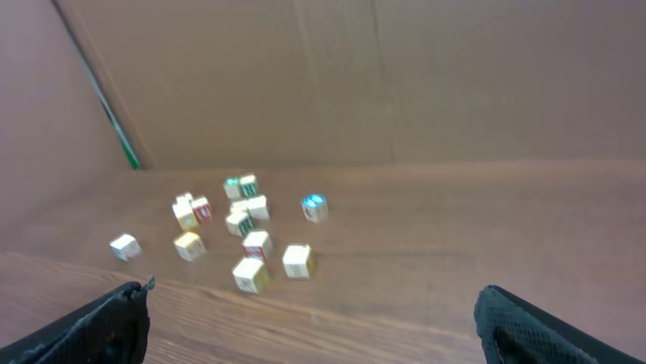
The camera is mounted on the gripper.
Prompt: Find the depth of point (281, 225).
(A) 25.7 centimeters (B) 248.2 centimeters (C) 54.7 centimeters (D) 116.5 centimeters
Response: (C)

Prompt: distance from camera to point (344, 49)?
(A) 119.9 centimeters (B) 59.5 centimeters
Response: (B)

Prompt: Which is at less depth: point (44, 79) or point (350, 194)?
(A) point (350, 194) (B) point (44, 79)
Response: (A)

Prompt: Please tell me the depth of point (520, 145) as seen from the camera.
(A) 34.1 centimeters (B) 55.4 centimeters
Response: (B)

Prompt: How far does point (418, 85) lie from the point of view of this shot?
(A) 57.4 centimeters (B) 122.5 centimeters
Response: (A)

